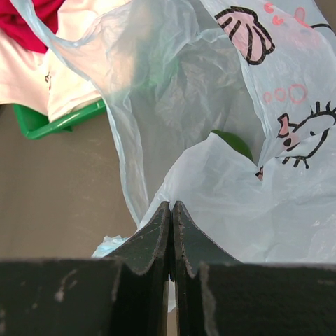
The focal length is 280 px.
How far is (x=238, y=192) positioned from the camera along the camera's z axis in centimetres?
18.9

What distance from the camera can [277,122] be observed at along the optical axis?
8.12 inches

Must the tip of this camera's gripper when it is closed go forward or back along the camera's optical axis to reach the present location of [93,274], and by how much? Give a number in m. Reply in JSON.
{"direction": "back", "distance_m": 0.116}

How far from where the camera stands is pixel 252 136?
382mm

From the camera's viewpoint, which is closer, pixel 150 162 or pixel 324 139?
pixel 324 139

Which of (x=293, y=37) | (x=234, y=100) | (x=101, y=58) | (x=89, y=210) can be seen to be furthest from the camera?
(x=89, y=210)

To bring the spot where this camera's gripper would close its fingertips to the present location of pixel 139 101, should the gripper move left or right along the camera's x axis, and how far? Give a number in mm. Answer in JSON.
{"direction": "left", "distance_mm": 41}

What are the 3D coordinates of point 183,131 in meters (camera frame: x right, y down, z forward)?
(0.023, -0.051, 0.391)

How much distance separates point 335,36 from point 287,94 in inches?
9.19

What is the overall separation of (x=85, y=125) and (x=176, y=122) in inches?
6.14

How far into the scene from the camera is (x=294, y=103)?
0.201 meters

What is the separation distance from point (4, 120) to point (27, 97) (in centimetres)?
10.2

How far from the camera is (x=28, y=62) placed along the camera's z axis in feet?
1.381

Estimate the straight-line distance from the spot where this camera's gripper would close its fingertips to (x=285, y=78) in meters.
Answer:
0.133

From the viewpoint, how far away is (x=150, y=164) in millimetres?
363

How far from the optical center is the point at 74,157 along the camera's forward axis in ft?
1.477

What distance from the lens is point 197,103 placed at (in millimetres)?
374

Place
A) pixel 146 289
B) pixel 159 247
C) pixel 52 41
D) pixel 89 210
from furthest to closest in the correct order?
pixel 89 210
pixel 52 41
pixel 159 247
pixel 146 289

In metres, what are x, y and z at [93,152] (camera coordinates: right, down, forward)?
(-0.119, -0.025, 0.443)

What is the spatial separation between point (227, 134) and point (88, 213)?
0.829 ft

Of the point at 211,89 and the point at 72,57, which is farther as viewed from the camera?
the point at 211,89

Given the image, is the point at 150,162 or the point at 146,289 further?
the point at 150,162

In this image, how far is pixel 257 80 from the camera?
207 mm

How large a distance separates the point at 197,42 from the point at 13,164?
1.186ft

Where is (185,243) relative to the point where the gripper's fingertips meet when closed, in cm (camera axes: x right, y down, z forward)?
(0.3, 0.3, -6.1)

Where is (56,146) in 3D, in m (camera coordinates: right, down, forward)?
(-0.182, -0.035, 0.457)

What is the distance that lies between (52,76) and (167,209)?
361 millimetres
